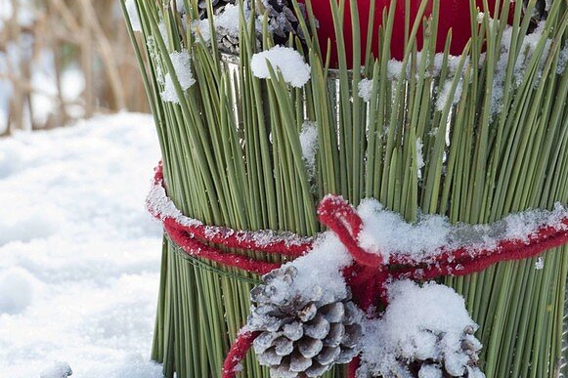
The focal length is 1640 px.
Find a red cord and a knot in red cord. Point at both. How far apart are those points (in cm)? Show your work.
Red cord: at (371, 271), depth: about 66.9 cm
Knot in red cord: at (363, 258), depth: about 65.8 cm
Difference across the image: about 0.8 cm
Depth difference = 66.9 - 65.8 = 1.1 cm
Total distance = sqrt(difference across the image^2 + depth difference^2) = sqrt(0.8^2 + 1.1^2) = 1.4 cm
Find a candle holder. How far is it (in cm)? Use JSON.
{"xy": [390, 155], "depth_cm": 66.5}
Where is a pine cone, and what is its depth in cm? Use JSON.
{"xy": [420, 365], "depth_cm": 65.4}
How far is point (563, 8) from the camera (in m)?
0.681
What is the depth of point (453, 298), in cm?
67.4
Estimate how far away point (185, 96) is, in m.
0.685
